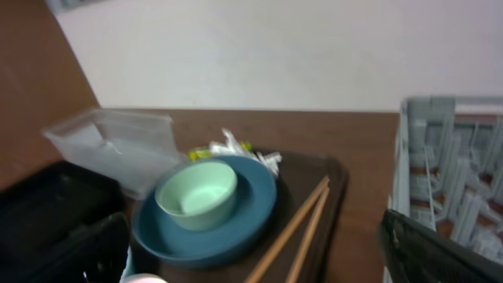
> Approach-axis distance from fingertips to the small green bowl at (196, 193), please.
0.280 meters
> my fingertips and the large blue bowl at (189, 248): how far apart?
0.282 meters
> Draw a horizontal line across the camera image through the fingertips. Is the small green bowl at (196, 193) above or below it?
above
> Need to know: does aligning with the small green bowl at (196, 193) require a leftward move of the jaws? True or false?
true
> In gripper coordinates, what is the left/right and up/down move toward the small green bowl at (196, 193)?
0.090 meters to the left, then 0.188 meters down
